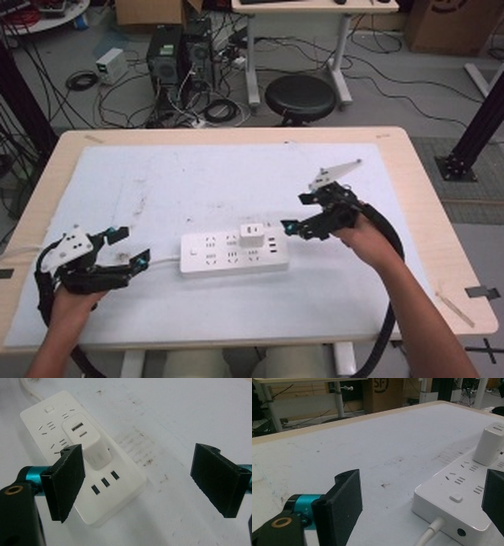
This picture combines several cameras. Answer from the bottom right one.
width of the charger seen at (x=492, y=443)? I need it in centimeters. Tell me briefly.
3.1 centimeters wide.
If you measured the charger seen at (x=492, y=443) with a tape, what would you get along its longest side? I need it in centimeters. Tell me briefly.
around 6.3 centimeters
